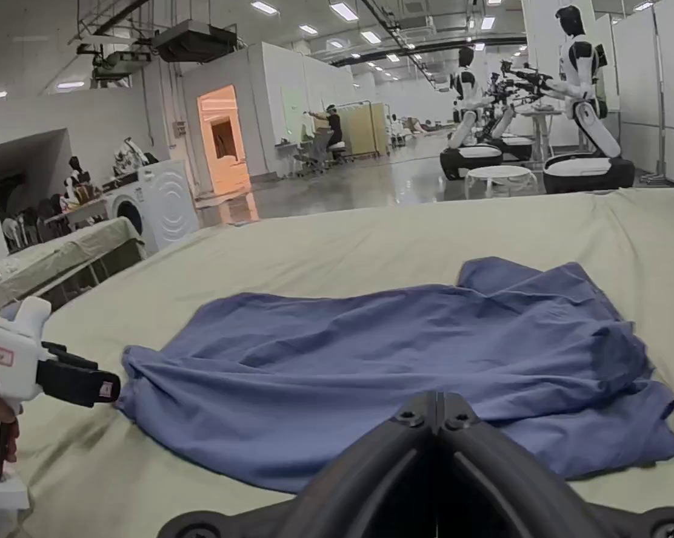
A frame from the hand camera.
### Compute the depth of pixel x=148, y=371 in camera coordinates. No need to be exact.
0.41 m

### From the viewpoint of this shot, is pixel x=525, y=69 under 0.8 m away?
no

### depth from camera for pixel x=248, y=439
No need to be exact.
0.31 m

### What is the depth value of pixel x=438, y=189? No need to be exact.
3.70 m

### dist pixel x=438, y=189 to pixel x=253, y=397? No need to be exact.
3.71 m

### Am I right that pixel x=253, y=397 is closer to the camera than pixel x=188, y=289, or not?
yes

